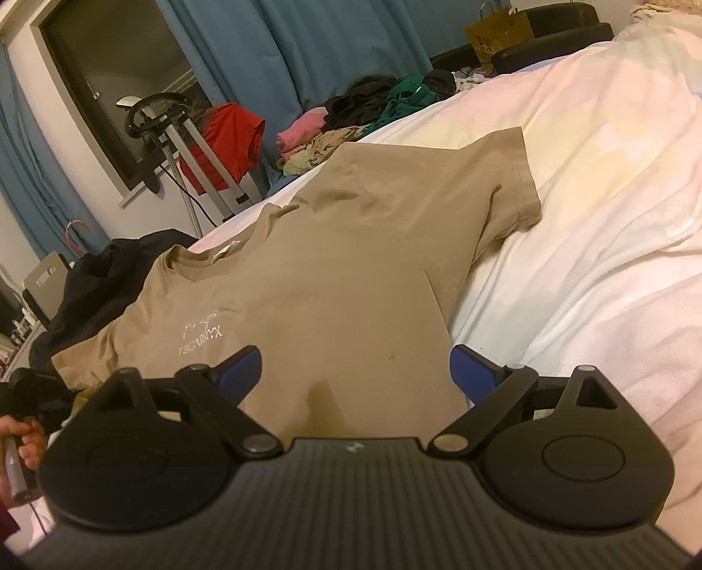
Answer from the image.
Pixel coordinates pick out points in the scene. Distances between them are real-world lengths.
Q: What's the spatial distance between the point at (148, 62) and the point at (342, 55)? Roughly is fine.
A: ~120 cm.
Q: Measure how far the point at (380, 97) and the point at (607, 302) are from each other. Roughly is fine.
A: ~124 cm.
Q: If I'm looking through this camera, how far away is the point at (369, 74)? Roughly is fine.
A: ~136 cm.
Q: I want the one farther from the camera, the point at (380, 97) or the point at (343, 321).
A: The point at (380, 97).
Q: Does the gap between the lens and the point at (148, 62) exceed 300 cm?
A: No.
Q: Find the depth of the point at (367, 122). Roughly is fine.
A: ~114 cm.
